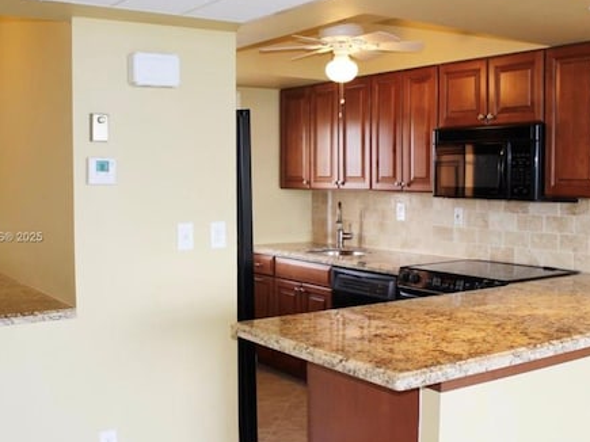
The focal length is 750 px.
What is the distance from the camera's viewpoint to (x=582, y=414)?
289 centimetres

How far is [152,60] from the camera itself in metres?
3.36

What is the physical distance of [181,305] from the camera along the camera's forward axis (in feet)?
11.7

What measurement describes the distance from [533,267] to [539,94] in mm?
1048

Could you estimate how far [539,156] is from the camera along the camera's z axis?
4066 mm

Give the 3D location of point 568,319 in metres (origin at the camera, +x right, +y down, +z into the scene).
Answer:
(1.06, 0.38, 2.87)

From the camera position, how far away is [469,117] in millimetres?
4509

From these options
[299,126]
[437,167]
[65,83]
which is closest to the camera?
[65,83]

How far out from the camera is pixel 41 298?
3602 mm

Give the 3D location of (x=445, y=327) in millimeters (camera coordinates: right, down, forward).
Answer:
(551, 389, 2715)

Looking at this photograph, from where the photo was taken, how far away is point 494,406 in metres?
2.54

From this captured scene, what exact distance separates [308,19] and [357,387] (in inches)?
66.9

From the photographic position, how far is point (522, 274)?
13.9 feet

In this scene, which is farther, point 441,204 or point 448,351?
point 441,204

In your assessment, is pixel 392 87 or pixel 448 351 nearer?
pixel 448 351

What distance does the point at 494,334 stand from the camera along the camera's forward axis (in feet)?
8.53

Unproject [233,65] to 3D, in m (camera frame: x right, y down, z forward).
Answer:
(-0.30, -0.76, 3.69)

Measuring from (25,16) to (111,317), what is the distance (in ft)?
4.48

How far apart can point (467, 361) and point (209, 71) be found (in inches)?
78.6

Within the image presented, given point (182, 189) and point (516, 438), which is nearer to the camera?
point (516, 438)

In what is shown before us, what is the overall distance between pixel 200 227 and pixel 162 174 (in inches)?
12.6

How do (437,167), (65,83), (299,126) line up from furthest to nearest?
(299,126) > (437,167) > (65,83)

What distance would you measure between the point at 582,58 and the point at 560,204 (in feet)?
2.94
